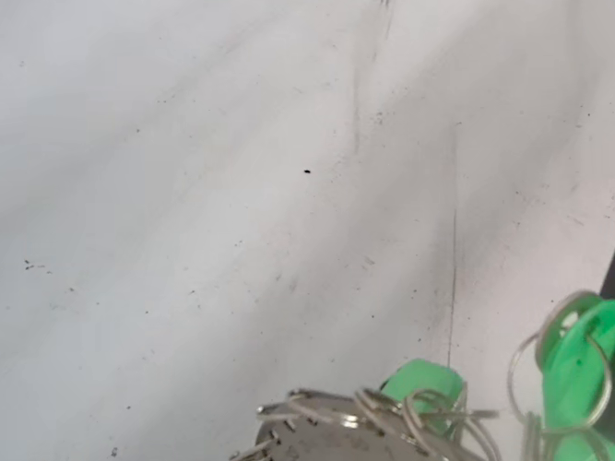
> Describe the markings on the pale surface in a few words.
Dark specks and faint scratches
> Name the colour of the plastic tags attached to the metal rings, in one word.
Green
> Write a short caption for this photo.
Tags and rings over a scuffed surface
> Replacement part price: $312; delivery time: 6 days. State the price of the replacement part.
The replacement part costs $312.
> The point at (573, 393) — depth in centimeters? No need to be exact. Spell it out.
Eleven centimetres
